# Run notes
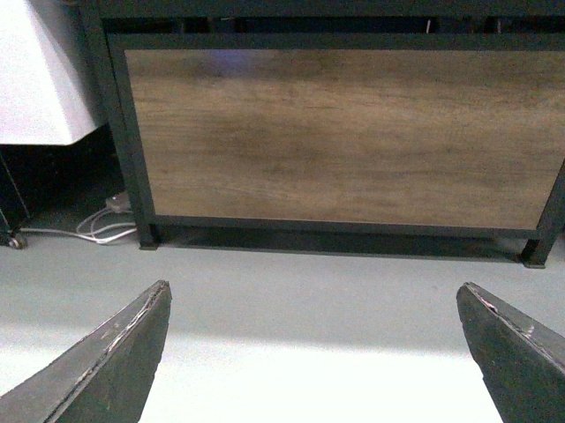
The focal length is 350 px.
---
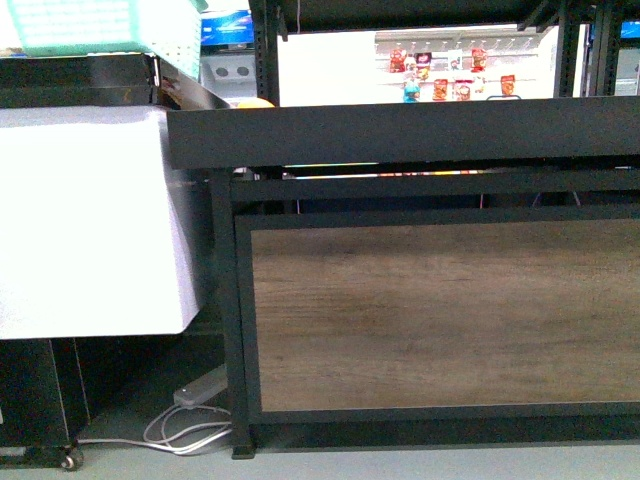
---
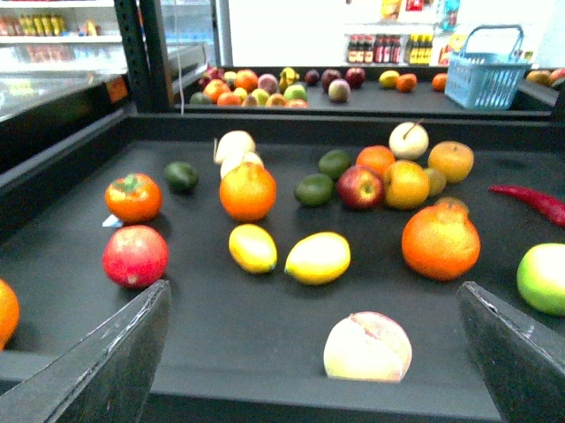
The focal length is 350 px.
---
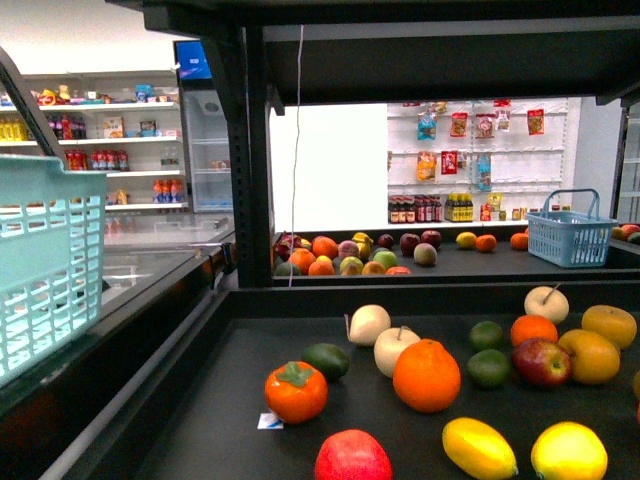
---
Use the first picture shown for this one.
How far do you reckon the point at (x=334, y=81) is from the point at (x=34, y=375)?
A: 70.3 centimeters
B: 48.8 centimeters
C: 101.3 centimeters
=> A
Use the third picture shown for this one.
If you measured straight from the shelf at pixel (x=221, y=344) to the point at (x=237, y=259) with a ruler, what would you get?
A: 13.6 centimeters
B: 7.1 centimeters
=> A
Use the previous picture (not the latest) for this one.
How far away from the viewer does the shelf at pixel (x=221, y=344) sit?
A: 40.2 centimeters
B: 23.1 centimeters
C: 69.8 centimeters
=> A
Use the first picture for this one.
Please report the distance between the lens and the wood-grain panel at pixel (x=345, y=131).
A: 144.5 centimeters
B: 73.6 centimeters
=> B
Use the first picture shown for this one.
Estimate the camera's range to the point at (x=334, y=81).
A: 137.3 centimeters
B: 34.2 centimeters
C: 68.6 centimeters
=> C
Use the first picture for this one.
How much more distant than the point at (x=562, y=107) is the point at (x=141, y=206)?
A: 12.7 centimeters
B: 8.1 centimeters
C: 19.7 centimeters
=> C
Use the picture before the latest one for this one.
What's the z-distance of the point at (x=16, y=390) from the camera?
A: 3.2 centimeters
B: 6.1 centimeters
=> B
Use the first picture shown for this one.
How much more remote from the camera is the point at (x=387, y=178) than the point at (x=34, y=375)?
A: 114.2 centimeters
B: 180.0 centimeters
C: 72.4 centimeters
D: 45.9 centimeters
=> C
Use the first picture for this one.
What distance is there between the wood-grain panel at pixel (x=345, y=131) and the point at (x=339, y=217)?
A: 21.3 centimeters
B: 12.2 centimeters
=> A
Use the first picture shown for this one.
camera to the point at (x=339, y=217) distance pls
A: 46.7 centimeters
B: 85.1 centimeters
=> B
